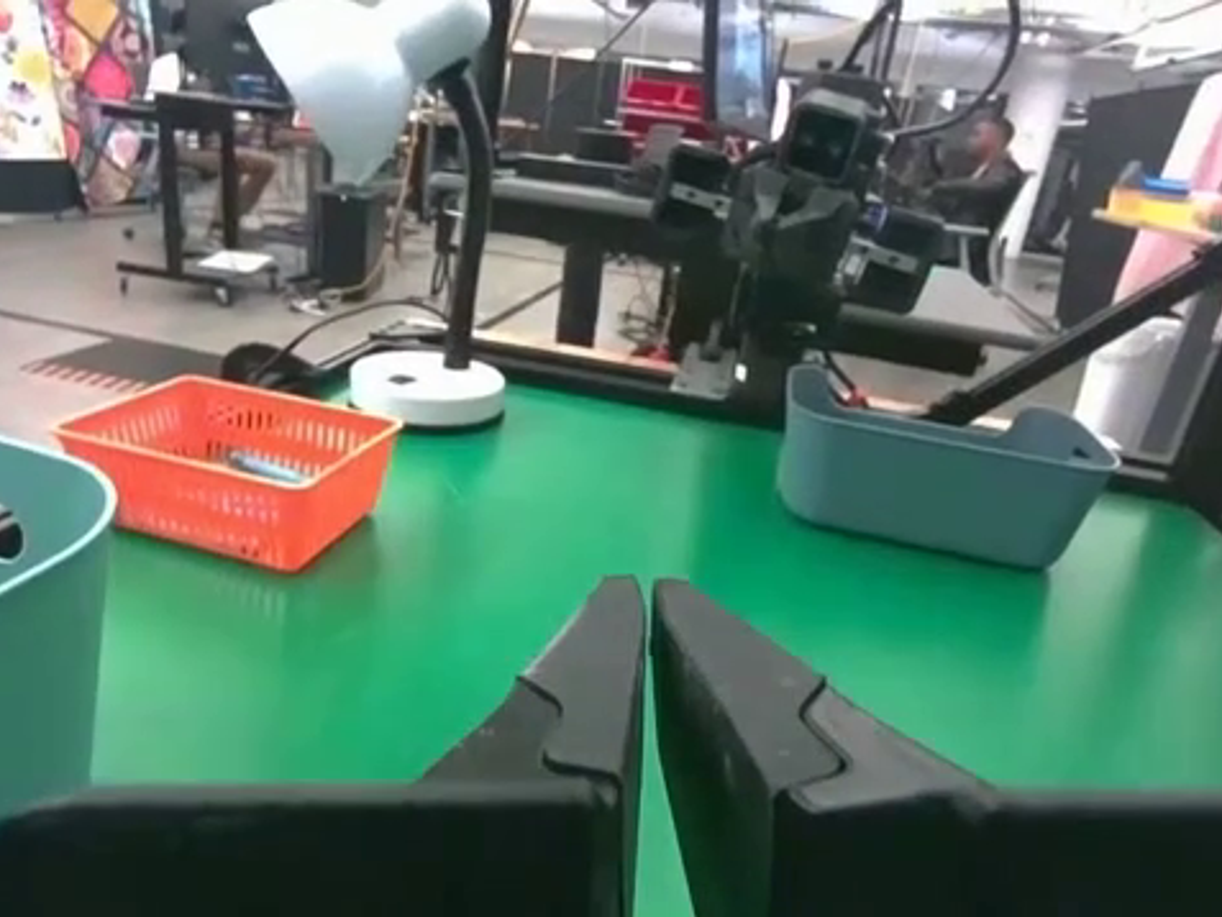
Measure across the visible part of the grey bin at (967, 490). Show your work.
Physical size ≈ 18.7 cm
Opposite edges: (784, 442), (1094, 499)
Size in the image = √((1094 - 784)² + (499 - 442)²) = 315 px
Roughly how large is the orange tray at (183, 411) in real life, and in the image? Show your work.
Physical size ≈ 16.7 cm
Opposite edges: (58, 426), (371, 504)
Size in the image = √((371 - 58)² + (504 - 426)²) = 323 px
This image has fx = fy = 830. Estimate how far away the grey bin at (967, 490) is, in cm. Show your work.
Depth = focal length · physical size / size in the image = 830 · 18.7 / 315 = 49.3 cm
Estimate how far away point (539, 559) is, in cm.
47.2
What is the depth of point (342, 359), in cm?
72.6
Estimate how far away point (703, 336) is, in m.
0.954
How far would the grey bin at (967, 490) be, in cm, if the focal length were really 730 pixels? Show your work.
Depth = focal length · physical size / size in the image = 730 · 18.7 / 315 = 43.3 cm
